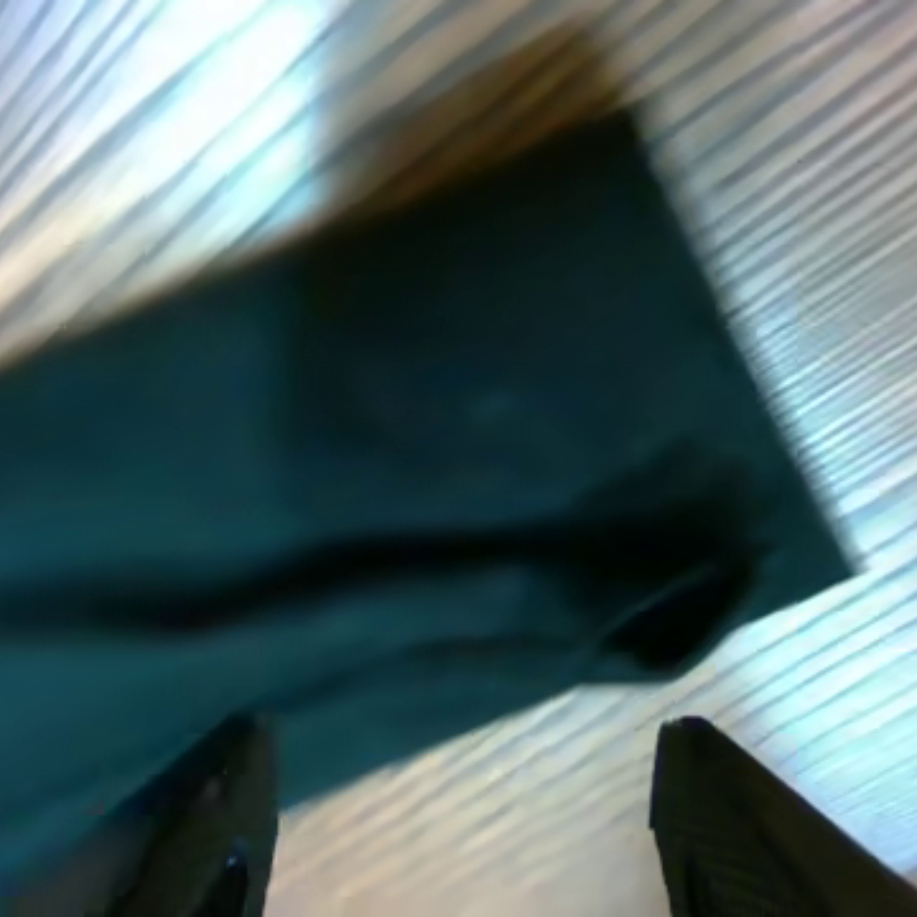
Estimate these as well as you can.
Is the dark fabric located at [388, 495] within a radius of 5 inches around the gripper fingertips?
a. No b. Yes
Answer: b
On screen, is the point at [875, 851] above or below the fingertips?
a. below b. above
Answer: a
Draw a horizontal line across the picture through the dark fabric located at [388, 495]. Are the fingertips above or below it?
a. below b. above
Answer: a
